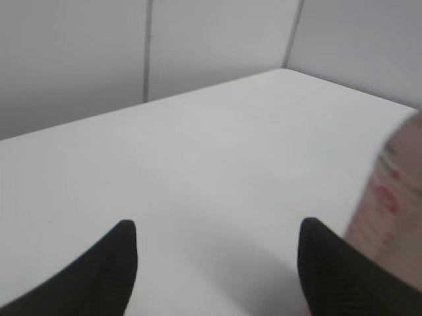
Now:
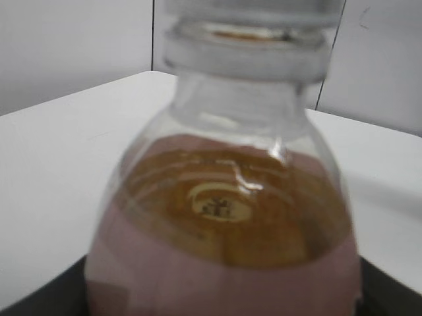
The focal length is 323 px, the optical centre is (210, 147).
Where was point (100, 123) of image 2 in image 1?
[247, 108]
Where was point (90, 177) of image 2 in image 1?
[248, 147]
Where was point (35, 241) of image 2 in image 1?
[221, 184]
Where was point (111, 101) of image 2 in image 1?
[252, 91]
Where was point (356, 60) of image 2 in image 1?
out of view
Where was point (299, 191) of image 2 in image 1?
out of view
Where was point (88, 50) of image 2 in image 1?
[236, 47]
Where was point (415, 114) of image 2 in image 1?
out of view
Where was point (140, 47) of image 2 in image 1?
[275, 45]
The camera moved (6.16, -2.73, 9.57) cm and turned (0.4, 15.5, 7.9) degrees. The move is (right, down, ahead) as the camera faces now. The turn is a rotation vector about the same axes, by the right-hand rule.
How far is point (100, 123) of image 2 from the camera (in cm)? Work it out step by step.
In image 1: (247, 108)
Lens distortion: small
Corrected for the turn = (247, 108) rotated by (-0.4, -15.5, -7.9) degrees = (154, 111)
Shift in x = 154 − 100 = 54 px
Pixels from centre = 154 − 210 = -56 px
Depth = (focal length × move right − pixels from centre × move ahead) ÷ shift = (323 × 6.16 − (-56) × 9.57) ÷ 54 = (1989.68 − (-535.92)) ÷ 54 = 2525.6 ÷ 54 = 46.8 cm
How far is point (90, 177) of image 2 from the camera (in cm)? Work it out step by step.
In image 1: (248, 147)
Lens distortion: small
Corrected for the turn = (248, 147) rotated by (-0.4, -15.5, -7.9) degrees = (160, 150)
Shift in x = 160 − 90 = 70 px
Pixels from centre = 160 − 210 = -50 px
Depth = (focal length × move right − pixels from centre × move ahead) ÷ shift = (323 × 6.16 − (-50) × 9.57) ÷ 70 = (1989.68 − (-478.5)) ÷ 70 = 2468.18 ÷ 70 = 35.3 cm
